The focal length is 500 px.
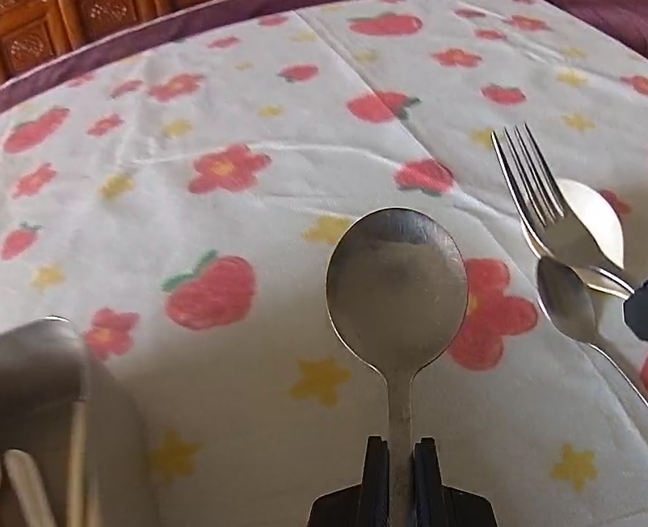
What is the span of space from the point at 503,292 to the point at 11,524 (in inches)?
10.39

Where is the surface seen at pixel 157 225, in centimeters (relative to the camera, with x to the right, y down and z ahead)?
(-10.4, -2.6, 29.7)

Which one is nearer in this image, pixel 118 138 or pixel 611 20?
pixel 118 138

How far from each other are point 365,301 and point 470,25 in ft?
1.49

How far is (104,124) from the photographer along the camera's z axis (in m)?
0.41

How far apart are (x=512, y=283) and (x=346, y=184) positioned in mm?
118

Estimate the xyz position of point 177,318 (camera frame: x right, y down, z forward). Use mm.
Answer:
(-75, 26, 244)

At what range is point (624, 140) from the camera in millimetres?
317

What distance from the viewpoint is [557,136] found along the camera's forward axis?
322mm

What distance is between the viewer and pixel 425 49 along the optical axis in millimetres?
438

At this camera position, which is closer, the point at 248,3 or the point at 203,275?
the point at 203,275

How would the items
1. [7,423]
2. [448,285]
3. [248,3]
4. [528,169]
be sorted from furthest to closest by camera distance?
[248,3] > [7,423] > [528,169] > [448,285]

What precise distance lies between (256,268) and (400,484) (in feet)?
0.55

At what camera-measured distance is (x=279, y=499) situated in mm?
175

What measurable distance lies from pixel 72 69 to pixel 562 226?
1.02 metres

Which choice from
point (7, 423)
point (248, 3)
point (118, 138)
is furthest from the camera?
point (248, 3)

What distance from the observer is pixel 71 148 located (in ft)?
1.29

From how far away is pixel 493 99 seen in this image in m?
0.36

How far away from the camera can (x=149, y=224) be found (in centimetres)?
29.9

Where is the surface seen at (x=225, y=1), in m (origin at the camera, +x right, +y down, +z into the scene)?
(-0.239, -0.590, 0.995)

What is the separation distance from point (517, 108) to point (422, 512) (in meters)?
0.34

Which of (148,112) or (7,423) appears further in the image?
(148,112)

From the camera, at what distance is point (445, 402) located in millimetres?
194
